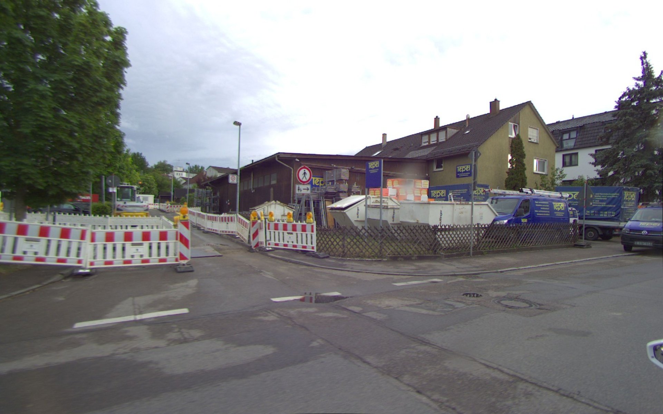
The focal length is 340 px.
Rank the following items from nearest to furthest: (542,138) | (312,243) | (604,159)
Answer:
1. (312,243)
2. (604,159)
3. (542,138)

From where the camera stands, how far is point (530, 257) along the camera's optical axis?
1157 centimetres

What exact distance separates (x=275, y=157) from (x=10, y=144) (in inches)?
638

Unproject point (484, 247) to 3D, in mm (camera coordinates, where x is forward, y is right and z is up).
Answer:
(12916, 5714, -1373)

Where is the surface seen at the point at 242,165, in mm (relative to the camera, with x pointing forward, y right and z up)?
(29995, -8048, 3732)

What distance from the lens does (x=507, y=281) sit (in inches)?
304

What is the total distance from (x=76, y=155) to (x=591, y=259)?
1510cm

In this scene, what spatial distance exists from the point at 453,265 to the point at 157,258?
8244 mm

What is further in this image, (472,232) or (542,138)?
(542,138)

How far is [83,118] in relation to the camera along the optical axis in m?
8.64

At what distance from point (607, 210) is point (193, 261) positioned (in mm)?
21321

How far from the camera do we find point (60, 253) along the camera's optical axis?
993 cm

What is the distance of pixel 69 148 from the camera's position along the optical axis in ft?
28.1

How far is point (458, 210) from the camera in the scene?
13.5 metres

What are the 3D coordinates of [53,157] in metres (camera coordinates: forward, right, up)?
(8.92, -7.37, 1.31)

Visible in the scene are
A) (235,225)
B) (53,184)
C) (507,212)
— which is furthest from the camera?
(235,225)

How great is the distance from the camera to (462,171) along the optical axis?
91.0 feet

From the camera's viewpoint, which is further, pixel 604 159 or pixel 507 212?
pixel 604 159

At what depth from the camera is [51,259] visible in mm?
8034

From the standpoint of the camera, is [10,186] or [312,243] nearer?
[10,186]

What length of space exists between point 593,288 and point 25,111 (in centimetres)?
1383

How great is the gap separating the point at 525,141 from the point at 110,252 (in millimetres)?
31997

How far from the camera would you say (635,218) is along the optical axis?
48.0 ft
